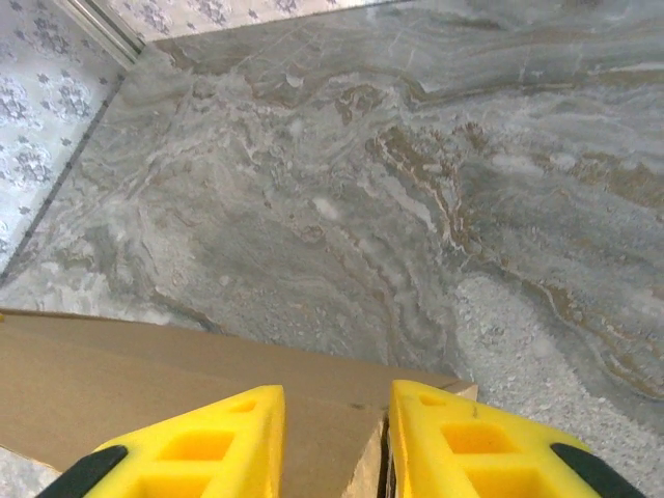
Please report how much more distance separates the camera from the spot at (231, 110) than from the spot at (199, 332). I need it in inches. Around 5.4 inches.
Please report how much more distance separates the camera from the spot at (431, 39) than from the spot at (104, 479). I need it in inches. Around 13.2 inches.
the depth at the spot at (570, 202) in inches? Around 10.9 inches.
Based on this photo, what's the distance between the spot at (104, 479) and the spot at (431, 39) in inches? Around 16.9 inches.
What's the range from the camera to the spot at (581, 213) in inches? Around 10.6 inches.
